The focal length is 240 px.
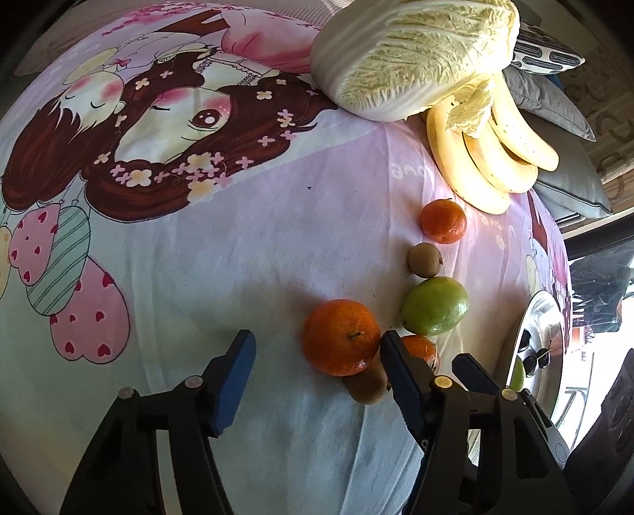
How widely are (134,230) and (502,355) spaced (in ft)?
1.059

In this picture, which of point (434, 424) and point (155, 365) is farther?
point (155, 365)

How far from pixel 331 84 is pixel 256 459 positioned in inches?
10.23

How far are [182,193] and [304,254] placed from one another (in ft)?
0.270

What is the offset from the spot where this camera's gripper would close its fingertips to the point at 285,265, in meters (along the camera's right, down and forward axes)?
(-0.016, -0.039, 0.004)

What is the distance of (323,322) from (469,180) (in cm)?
19.8

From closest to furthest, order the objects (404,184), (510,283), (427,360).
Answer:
(427,360) < (404,184) < (510,283)

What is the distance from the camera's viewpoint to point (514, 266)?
8.40 inches

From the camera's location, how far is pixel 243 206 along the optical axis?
13.2cm

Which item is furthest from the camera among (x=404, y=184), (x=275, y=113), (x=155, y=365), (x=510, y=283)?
(x=510, y=283)

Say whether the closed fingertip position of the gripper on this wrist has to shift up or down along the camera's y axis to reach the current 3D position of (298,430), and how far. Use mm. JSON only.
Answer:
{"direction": "down", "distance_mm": 55}

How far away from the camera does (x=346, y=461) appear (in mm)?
120

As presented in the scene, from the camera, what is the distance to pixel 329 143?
161 millimetres

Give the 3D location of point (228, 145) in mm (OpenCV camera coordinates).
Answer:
(-58, -83, 137)

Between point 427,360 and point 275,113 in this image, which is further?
point 275,113

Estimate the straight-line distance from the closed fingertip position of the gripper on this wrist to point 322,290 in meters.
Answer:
0.026

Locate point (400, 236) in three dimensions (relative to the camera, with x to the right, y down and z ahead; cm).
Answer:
(5.9, -2.6, 16.3)

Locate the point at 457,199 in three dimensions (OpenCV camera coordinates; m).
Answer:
(0.140, -0.073, 0.204)

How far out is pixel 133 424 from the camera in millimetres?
48

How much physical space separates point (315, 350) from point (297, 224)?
0.239ft

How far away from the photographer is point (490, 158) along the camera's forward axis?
0.529 feet

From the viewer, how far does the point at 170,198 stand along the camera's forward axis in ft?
0.392

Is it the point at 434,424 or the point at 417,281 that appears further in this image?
the point at 417,281

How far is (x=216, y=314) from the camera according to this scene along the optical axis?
11.7cm

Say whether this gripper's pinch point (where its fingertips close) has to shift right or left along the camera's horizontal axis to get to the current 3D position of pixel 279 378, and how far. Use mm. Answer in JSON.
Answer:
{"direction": "left", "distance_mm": 20}

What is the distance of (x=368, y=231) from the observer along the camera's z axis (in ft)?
0.510
